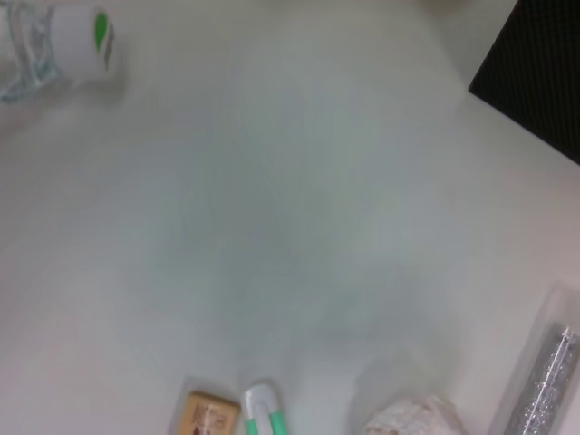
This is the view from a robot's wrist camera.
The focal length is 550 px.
Q: distance from camera to pixel (297, 266) (centimeters)? Digits only.
A: 25
Q: How far away does pixel (218, 62) sit from the point where this was shot (centimeters)? Digits only.
A: 27
Q: Distance of pixel (518, 126) from the lens (centimeters)? Digits only.
A: 25
Q: how far is it pixel (297, 266) to pixel (207, 217)
(in centimeters) Digits only.
A: 5
